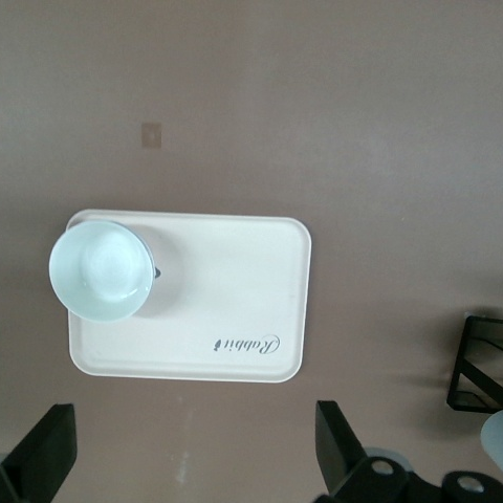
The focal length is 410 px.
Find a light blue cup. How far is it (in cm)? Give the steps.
Position in the image: (102, 269)
Endpoints: (102, 221), (102, 322)
Size in the image = 322 - 221 = 101 px
True size ≈ 12.0 cm
Depth = focal length · true size / size in the image = 410 · 12.0 / 101 = 48.7 cm
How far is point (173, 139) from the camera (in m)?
0.489
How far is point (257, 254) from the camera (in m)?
0.515
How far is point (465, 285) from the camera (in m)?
0.522
